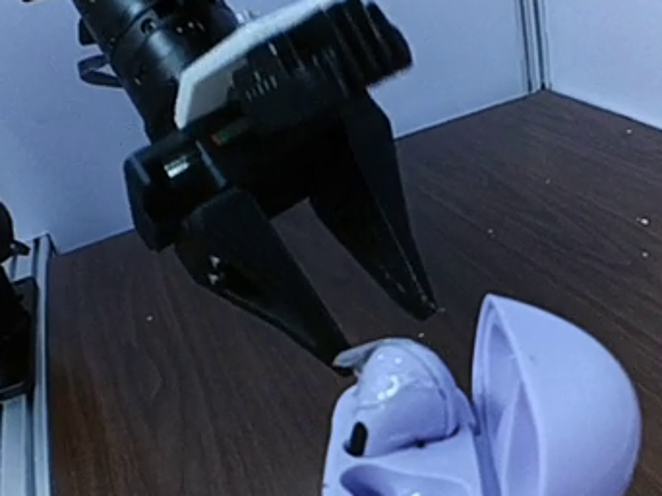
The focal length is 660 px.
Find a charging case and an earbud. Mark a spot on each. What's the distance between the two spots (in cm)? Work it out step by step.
Charging case: pixel (533, 471), depth ~ 6.8 cm
Earbud: pixel (405, 390), depth ~ 8.3 cm
Difference across the image ~ 1.5 cm
Depth difference = 8.3 - 6.8 = 1.5 cm
Distance = sqrt(difference across the image**2 + depth difference**2) = sqrt(1.5**2 + 1.5**2) = 2.1 cm
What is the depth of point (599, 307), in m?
0.471
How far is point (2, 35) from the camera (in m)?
0.637
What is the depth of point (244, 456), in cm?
38.7
